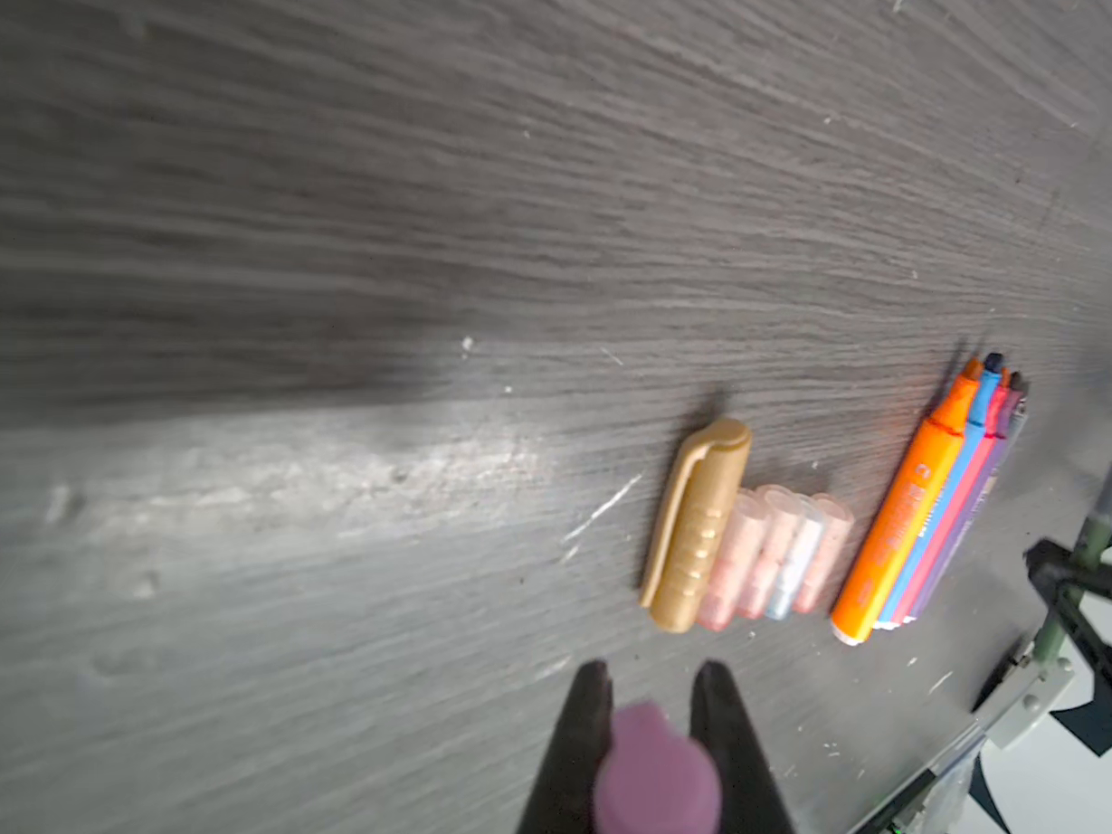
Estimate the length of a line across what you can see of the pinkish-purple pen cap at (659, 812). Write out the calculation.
True span ≈ 1.4 cm
Endpoints: (591, 812), (721, 812)
Apparent span = 721 - 591 = 130 px
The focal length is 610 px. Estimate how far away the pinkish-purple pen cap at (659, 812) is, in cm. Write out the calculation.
Depth = focal length * true span / apparent span = 610 * 1.4 / 130 = 6.6 cm
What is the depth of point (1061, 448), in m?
0.38
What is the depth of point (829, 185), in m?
0.14
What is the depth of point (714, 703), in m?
0.08
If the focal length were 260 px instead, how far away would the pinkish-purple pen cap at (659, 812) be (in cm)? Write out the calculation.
Depth = focal length * true span / apparent span = 260 * 1.4 / 130 = 2.8 cm
